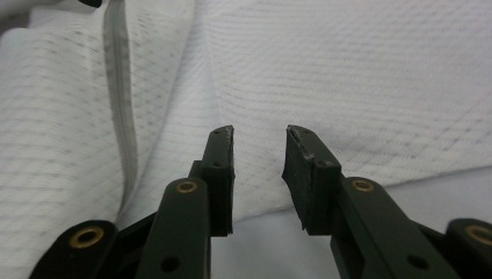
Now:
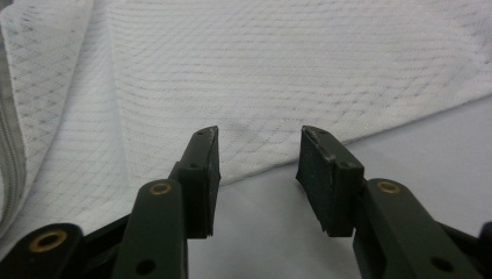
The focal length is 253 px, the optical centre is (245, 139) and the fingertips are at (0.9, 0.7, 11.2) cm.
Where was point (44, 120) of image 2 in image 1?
[152, 122]
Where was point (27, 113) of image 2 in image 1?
[140, 115]
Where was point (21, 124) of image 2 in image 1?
[135, 125]
